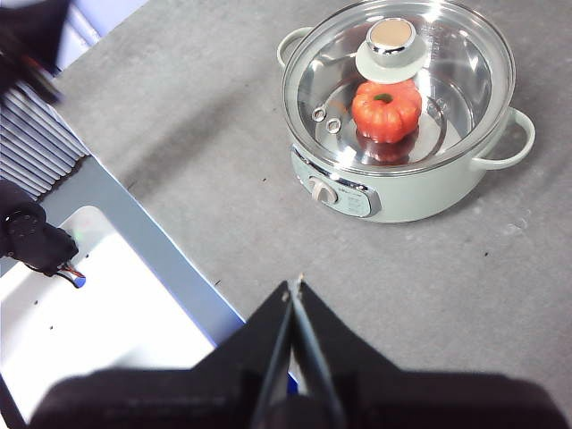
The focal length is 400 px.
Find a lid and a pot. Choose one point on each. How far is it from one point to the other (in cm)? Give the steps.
Lid: pixel (465, 80), depth ≈ 46.6 cm
Pot: pixel (420, 188), depth ≈ 40.3 cm
Gap in the image plane ≈ 14.6 cm
Depth gap = 46.6 - 40.3 = 6.3 cm
Straight-line distance = √(gap in the image plane² + depth gap²) = √(14.6² + 6.3²) = 15.9 cm
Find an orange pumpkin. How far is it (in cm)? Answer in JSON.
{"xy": [386, 109], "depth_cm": 45.0}
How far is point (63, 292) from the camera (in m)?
0.556
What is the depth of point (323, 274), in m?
0.498
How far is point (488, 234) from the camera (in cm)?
47.6
